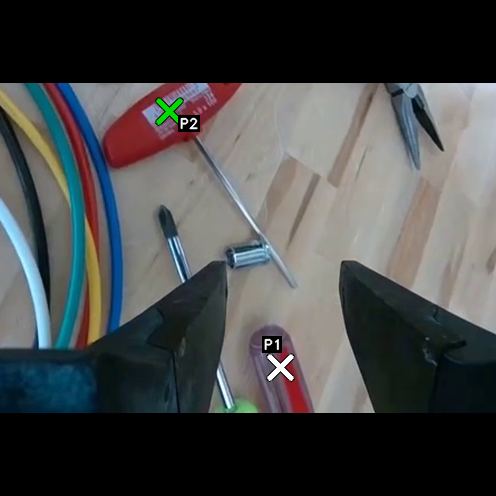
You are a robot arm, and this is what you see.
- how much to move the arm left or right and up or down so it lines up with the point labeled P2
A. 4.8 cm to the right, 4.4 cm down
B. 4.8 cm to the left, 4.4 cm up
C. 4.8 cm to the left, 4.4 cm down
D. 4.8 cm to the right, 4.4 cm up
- B
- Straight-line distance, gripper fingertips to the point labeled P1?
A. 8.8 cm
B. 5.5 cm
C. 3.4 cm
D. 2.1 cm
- A
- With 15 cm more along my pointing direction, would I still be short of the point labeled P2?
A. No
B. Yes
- A
